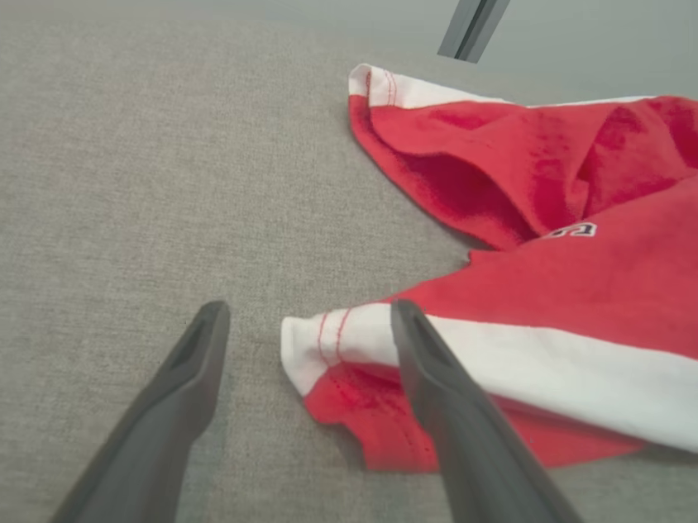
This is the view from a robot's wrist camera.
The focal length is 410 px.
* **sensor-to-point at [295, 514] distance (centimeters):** 10.3
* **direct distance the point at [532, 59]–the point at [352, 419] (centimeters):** 68.7
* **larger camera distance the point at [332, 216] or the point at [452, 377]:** point at [332, 216]
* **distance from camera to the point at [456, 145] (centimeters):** 18.0
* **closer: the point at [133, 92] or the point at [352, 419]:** point at [352, 419]
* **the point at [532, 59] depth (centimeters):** 63.8
